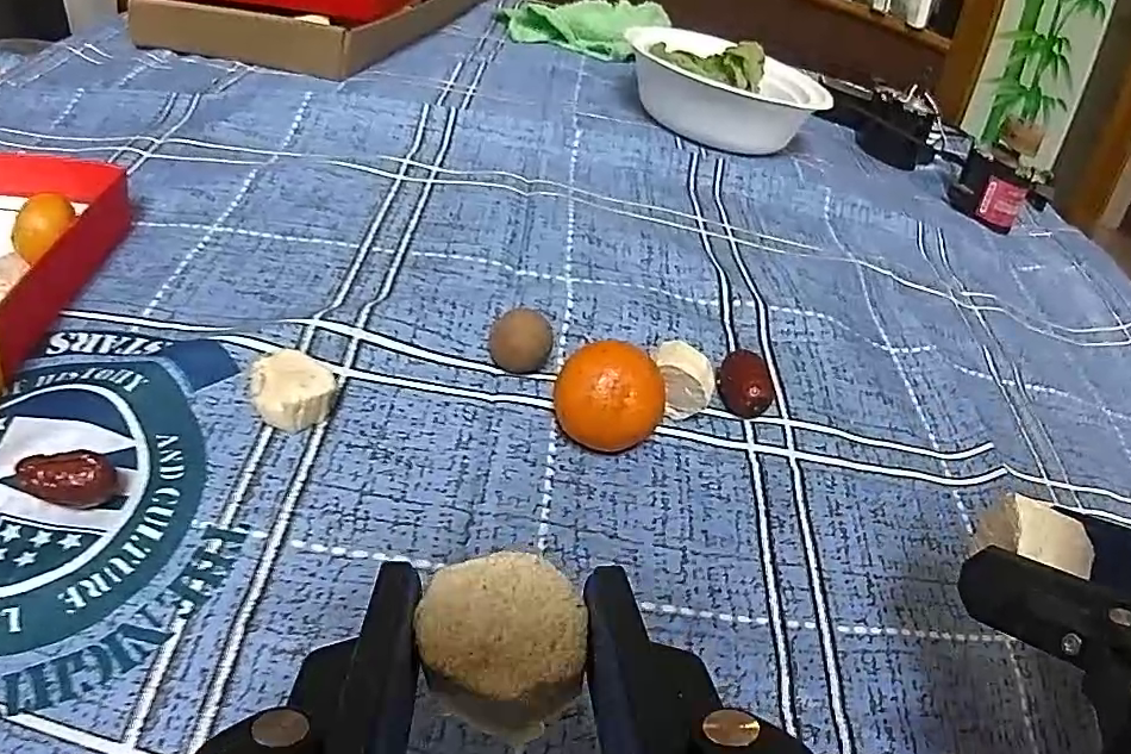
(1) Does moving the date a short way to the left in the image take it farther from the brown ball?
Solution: no
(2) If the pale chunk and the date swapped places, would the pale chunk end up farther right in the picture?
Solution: yes
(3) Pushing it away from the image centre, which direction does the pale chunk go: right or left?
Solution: left
